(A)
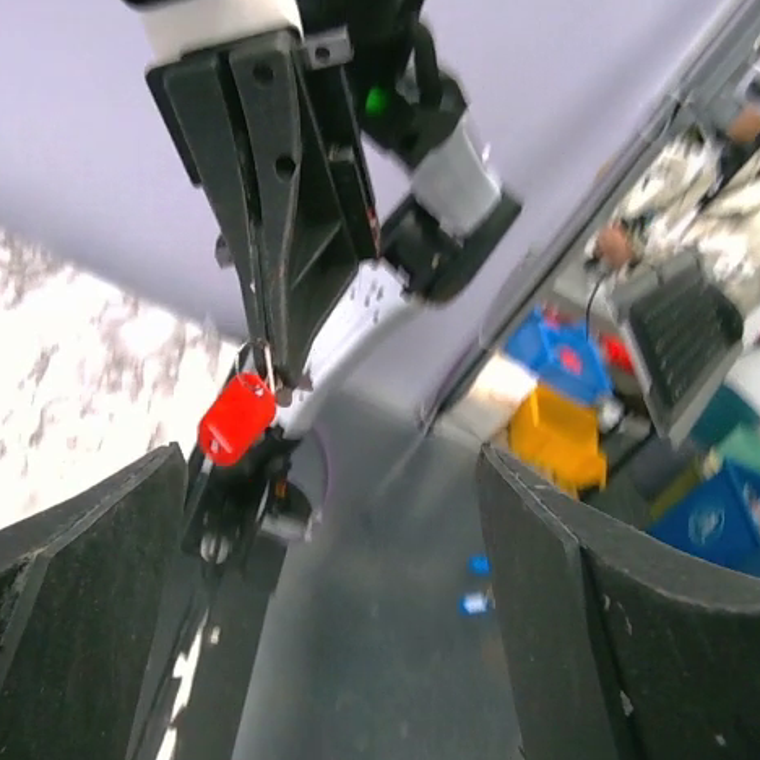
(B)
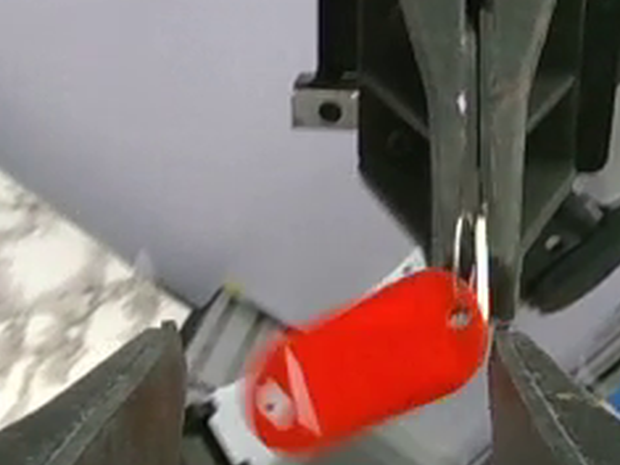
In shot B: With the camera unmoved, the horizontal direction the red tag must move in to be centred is left.
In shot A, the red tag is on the left.
